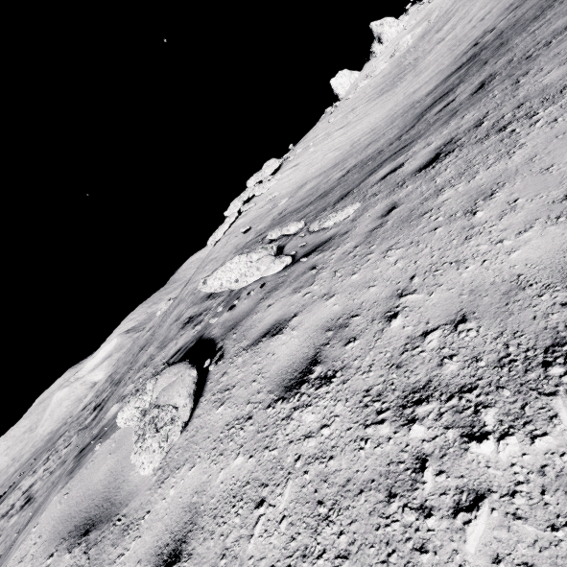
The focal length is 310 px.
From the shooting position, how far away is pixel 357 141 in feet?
50.0

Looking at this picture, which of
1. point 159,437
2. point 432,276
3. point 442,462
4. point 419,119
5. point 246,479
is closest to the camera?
point 442,462

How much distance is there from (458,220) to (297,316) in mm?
1827

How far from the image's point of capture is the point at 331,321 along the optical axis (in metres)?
2.86

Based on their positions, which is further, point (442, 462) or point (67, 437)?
point (67, 437)

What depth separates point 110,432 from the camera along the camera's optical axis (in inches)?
180

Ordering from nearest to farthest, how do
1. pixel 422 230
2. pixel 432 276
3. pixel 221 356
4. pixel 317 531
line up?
pixel 317 531 → pixel 432 276 → pixel 422 230 → pixel 221 356

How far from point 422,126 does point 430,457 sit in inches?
353

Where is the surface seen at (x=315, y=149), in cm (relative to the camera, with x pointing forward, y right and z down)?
(2014, 208, -888)

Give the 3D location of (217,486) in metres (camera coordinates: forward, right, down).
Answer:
(2.15, -0.46, 1.41)

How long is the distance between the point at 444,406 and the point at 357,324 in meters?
1.05

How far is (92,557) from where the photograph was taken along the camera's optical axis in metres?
2.39

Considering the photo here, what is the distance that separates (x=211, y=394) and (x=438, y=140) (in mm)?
5529

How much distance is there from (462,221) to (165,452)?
3391 millimetres

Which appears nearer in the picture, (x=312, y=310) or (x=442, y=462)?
(x=442, y=462)

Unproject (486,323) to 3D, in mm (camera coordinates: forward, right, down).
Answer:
(1812, 1187, 234)

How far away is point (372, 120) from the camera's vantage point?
17.3m

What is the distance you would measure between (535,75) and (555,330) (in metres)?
5.40

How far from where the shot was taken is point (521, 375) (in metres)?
1.48

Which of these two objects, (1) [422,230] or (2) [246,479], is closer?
(2) [246,479]

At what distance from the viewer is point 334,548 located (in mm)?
1407

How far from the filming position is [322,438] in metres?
1.91

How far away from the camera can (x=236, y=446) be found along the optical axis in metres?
2.35
